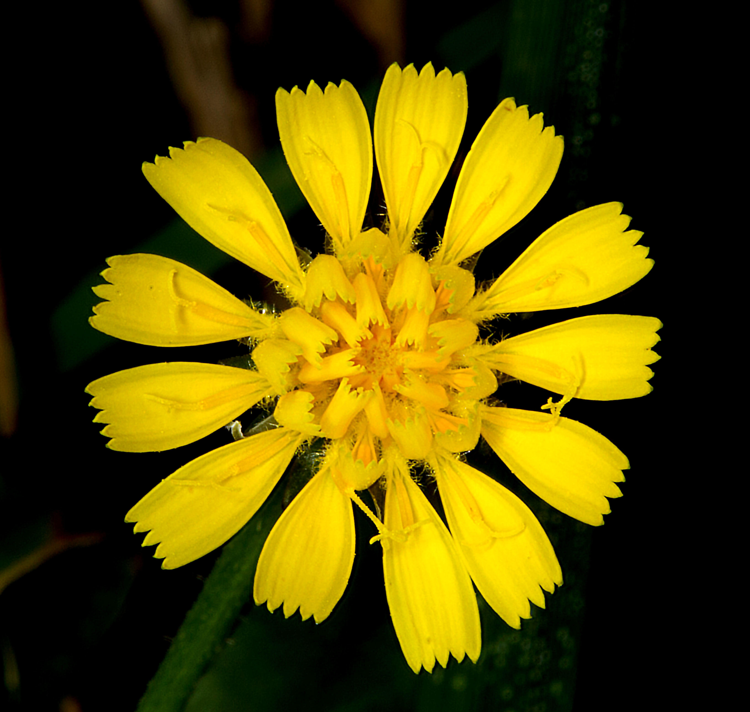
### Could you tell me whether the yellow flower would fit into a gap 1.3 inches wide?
yes

